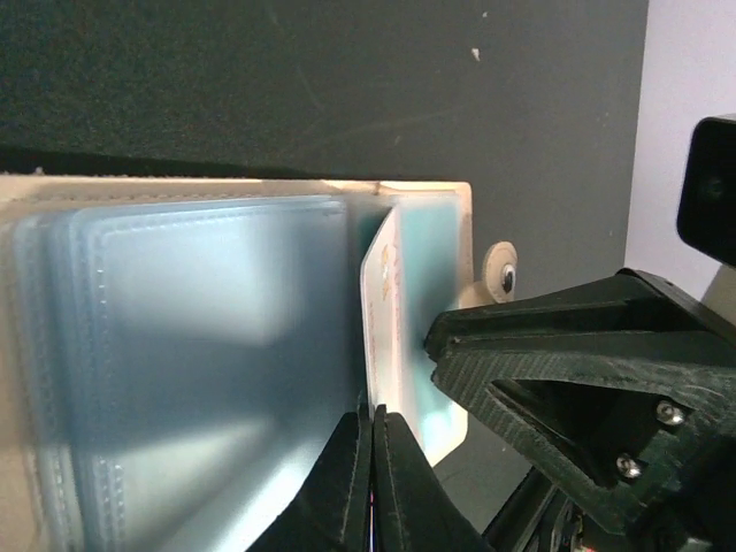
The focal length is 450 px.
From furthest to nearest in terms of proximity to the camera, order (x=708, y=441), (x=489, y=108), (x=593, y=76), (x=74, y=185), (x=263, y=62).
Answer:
1. (x=593, y=76)
2. (x=489, y=108)
3. (x=708, y=441)
4. (x=263, y=62)
5. (x=74, y=185)

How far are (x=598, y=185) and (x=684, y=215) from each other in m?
0.26

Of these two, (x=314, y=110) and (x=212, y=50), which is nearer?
(x=212, y=50)

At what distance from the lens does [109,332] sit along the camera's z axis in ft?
0.22

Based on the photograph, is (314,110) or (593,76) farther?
(593,76)

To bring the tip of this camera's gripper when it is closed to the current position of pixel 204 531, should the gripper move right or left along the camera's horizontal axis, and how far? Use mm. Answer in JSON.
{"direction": "left", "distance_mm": 32}

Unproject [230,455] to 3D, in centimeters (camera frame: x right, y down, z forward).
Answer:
(-2.7, 3.5, 8.9)

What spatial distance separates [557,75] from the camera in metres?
0.26

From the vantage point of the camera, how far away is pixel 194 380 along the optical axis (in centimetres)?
8.0

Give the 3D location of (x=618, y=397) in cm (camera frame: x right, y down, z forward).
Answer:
(7.9, 3.7, 14.2)

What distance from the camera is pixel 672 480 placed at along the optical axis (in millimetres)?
128

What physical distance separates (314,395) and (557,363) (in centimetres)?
6.8

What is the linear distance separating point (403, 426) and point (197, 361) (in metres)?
0.04

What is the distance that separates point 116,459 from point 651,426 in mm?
135

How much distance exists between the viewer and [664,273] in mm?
604

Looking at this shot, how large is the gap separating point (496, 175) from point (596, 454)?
0.12m

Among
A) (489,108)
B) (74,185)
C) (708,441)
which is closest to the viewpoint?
(74,185)

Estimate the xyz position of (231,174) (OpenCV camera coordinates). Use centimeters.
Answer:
(-2.7, -2.1, 9.0)

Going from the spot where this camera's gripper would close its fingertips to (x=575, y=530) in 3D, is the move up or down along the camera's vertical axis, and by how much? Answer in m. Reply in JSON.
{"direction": "down", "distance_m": 0.175}

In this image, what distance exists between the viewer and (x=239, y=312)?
0.09m

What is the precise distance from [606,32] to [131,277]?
42.2 centimetres

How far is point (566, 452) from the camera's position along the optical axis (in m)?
0.14

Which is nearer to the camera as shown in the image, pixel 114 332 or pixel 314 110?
pixel 114 332

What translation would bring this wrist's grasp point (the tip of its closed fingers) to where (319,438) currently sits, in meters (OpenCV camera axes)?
(-0.013, 0.006, 0.015)

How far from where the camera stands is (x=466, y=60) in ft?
0.55

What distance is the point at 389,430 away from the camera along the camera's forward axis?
0.08m

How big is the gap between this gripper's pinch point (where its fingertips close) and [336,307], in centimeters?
3.2
